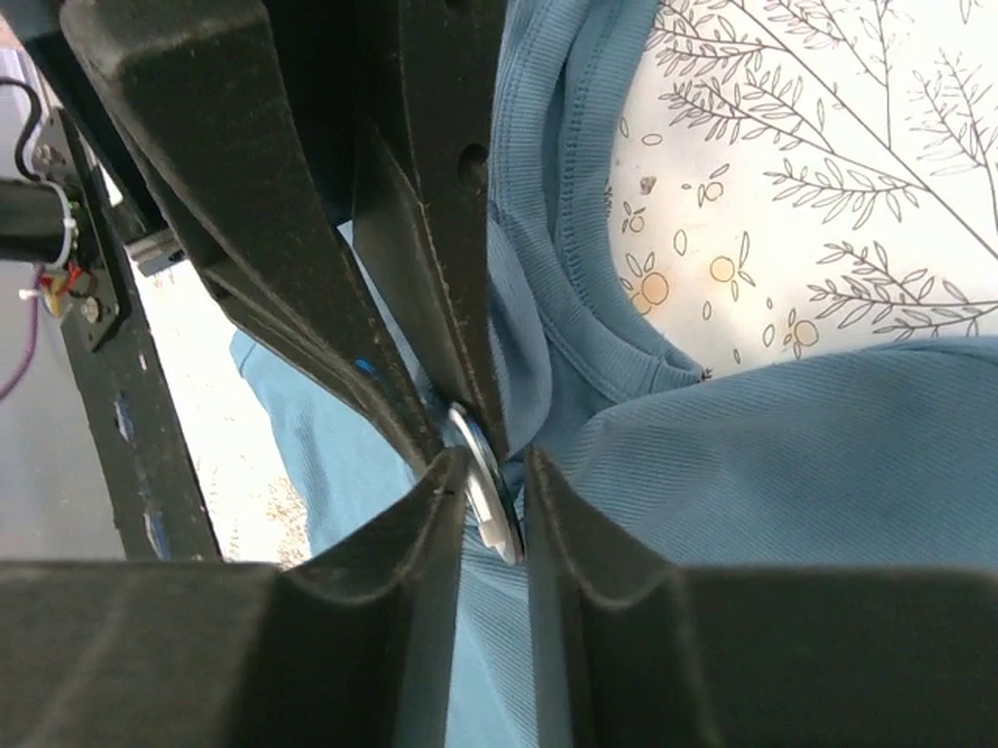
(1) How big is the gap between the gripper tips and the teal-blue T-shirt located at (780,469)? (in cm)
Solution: The teal-blue T-shirt located at (780,469) is 10.5 centimeters away.
